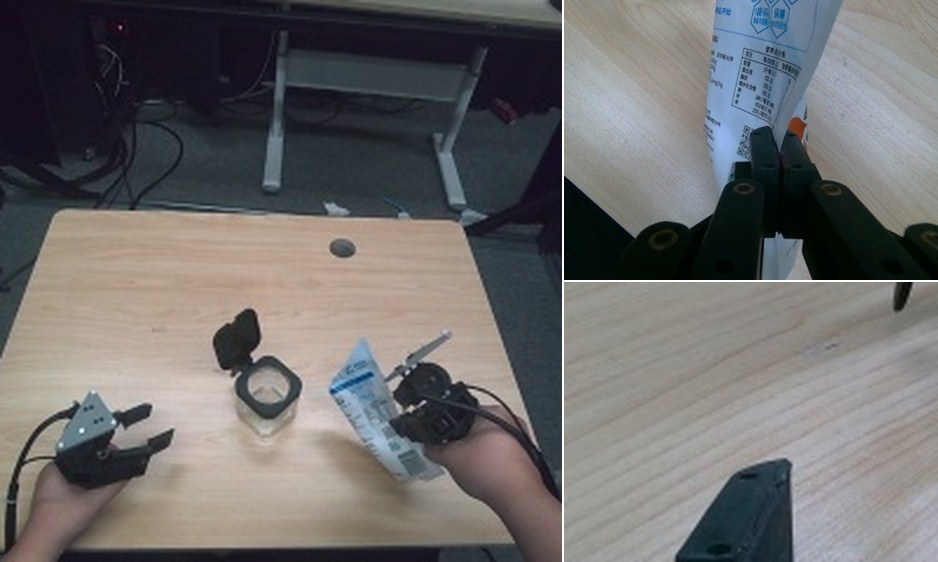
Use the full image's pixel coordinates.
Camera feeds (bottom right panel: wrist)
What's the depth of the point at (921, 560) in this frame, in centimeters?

15 cm or so.

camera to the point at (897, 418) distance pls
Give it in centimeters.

Maybe 19 cm.

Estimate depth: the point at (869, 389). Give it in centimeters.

The camera is 20 cm from the point at (869, 389).

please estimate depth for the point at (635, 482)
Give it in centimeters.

I'd say 17 cm.

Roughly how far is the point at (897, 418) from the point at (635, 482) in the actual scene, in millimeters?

It's about 88 mm.

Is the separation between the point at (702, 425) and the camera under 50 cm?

Yes.

